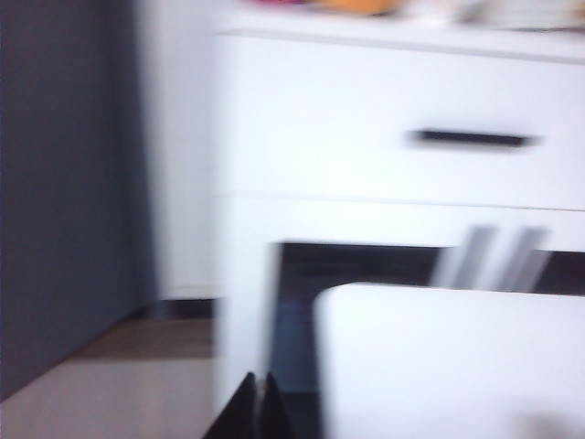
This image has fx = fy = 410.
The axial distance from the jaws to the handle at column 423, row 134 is 16.2 inches.
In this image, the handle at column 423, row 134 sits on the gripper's right.
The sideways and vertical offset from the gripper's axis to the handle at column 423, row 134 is 5.9 inches right and 2.7 inches down.
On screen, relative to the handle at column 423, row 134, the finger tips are lower.
